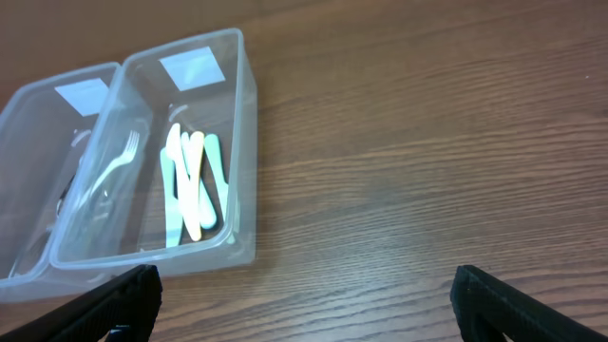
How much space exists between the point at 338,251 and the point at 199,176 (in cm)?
21.4

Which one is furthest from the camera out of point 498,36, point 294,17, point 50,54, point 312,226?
point 50,54

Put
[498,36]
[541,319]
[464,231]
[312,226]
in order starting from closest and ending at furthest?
[541,319]
[464,231]
[312,226]
[498,36]

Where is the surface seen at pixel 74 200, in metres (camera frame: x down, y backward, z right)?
(0.035, -0.342, -0.254)

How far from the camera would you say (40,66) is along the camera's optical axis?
703 mm

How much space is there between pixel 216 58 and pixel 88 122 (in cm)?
27.4

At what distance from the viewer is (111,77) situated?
47.0 cm

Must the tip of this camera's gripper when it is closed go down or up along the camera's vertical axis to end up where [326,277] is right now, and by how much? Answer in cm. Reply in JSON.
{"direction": "down", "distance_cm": 7.8}

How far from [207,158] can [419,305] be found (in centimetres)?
32.2

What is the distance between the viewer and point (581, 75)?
0.376 meters

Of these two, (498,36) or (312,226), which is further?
(498,36)

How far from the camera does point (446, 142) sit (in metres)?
0.371

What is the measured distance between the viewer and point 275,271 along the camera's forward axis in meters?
0.338

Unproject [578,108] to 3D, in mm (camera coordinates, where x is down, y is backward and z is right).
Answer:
(-71, -354, 321)

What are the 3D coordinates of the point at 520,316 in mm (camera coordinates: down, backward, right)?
(32, -66, 47)

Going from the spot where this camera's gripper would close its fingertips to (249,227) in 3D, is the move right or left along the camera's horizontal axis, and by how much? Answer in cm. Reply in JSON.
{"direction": "left", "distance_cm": 5.7}

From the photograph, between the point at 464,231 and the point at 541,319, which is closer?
the point at 541,319

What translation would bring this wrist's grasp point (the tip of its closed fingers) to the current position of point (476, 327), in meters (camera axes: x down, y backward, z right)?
(0.008, 0.012, 0.047)

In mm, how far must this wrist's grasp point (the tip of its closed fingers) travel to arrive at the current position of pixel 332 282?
240

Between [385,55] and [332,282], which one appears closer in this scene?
[332,282]

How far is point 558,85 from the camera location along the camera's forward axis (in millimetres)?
376

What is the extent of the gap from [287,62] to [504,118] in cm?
33.1

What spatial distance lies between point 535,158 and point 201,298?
1.311ft

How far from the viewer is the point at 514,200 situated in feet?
1.044

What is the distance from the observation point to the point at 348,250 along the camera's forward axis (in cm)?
33.1

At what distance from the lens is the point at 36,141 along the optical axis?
0.510m

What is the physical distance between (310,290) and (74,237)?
0.892 ft
